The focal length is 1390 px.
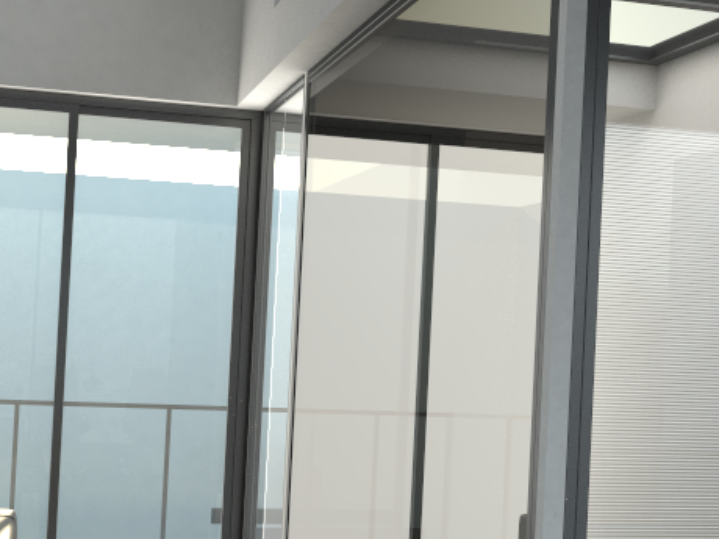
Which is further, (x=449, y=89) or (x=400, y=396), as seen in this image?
(x=400, y=396)

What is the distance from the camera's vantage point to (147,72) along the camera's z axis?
7.50 metres

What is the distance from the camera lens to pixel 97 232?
7544 mm

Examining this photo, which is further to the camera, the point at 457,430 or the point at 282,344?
the point at 282,344

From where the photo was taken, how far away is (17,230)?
743 centimetres

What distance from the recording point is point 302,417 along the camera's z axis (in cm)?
609

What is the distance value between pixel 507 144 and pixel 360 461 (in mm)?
1767

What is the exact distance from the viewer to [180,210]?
7646 mm

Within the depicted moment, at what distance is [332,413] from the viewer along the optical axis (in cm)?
548

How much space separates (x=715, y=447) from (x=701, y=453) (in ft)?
0.13

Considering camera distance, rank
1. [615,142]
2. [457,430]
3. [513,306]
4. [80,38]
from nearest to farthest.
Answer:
[615,142] < [513,306] < [457,430] < [80,38]

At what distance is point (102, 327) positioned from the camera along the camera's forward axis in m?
7.54

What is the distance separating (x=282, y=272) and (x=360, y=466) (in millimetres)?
2056

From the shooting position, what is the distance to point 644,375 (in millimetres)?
3213

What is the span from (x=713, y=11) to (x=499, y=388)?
1065 mm

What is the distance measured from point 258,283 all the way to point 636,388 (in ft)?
14.9

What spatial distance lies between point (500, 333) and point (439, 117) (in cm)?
92

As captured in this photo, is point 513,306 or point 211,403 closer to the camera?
point 513,306

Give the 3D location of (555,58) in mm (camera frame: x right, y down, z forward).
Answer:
(460, -494, 3239)

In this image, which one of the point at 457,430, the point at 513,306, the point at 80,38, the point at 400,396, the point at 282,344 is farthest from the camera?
the point at 80,38

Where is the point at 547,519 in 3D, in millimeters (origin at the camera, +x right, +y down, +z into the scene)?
(431, 573, 3144)

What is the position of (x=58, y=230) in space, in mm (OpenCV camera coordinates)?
(-1595, -206, 7474)

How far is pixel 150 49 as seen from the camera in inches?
296
